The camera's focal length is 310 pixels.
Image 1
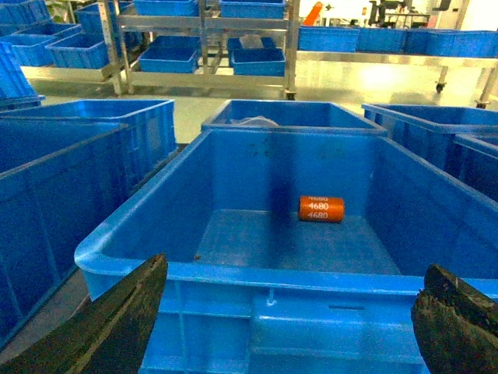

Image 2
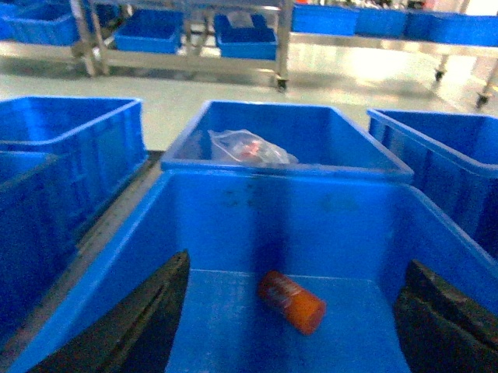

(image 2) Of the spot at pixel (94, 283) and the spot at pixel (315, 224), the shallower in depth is the spot at pixel (94, 283).
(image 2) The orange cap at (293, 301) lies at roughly 38 centimeters from the camera.
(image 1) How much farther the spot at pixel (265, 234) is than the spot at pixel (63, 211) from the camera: 12 centimeters.
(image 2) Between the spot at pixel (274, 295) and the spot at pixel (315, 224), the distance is 11 centimeters.
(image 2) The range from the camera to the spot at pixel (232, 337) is 36 centimeters.
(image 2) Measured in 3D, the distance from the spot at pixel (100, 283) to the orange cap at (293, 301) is 24 centimeters.
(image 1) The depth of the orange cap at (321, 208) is 56 centimeters.
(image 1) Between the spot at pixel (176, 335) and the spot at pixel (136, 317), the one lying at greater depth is the spot at pixel (176, 335).
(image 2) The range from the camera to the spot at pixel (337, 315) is 40 centimeters.
